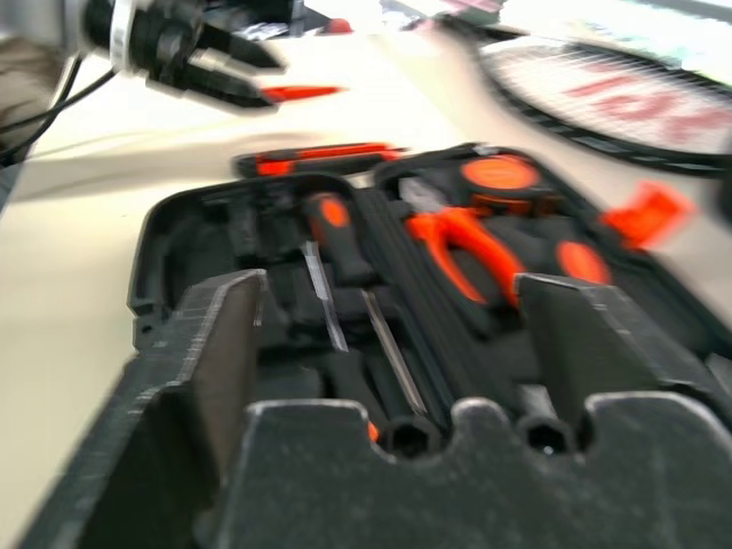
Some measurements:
**Check whether the distance from the camera to the spot at pixel (703, 200) is below 0.2 metres.**
no

**Give me the range from the camera to the spot at pixel (170, 471). Tell me briefly.**
Approximately 0.064 metres.

**Let me know the depth of the spot at pixel (104, 129). Tell me briefly.**
Close to 0.434 metres.

